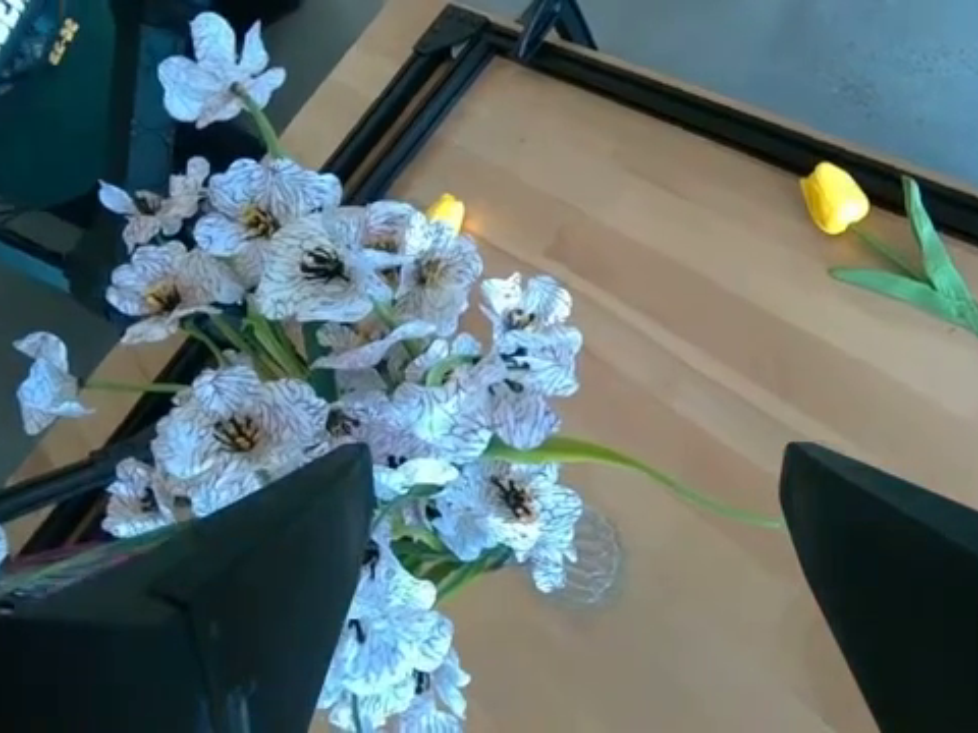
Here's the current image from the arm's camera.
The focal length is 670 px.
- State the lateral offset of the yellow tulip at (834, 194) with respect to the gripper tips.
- Roughly 19.5 cm right for the yellow tulip at (834, 194).
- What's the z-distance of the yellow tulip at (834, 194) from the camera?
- Depth: 43.0 cm.
